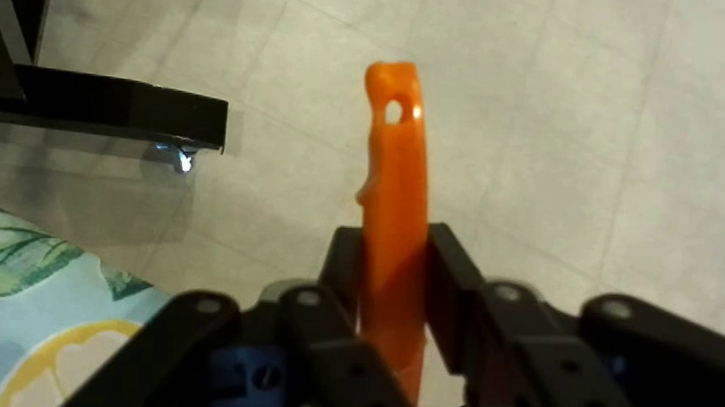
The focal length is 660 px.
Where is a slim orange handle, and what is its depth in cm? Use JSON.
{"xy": [393, 196], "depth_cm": 15.8}
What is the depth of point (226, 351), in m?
0.11
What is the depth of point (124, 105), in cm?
89.3
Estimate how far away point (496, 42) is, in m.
1.23
